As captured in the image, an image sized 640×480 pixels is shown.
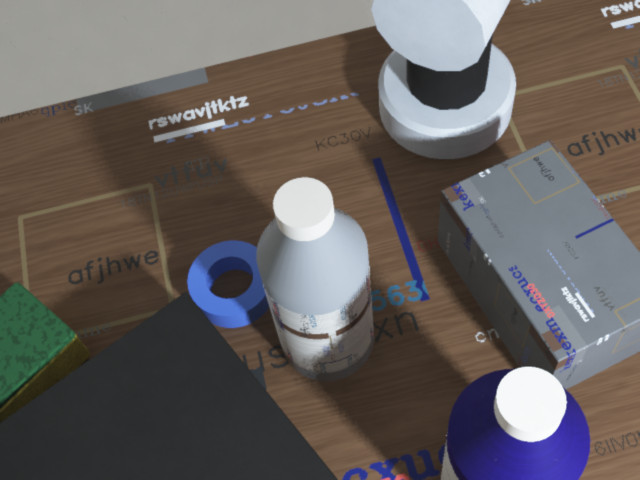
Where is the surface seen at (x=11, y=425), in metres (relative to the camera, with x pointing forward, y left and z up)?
(0.528, 0.182, -0.110)

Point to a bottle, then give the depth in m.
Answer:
(516,429), 0.388 m

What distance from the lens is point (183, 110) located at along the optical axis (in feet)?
2.29

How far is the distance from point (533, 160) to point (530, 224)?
0.157ft

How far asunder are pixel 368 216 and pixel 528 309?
0.16 metres

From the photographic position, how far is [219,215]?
648 millimetres

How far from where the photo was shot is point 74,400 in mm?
532

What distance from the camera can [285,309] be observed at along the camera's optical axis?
495mm

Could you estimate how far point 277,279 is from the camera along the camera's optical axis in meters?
0.48

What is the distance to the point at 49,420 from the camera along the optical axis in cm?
52.7

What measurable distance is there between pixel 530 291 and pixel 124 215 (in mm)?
301

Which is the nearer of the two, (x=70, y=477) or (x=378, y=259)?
(x=70, y=477)

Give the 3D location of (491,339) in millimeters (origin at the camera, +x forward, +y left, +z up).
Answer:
(583, -112, -65)

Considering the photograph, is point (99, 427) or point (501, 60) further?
point (501, 60)

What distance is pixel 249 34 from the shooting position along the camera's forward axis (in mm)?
1942

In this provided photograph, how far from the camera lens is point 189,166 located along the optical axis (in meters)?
0.67

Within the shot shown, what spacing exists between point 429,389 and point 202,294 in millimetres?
162

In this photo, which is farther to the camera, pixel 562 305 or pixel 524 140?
pixel 524 140
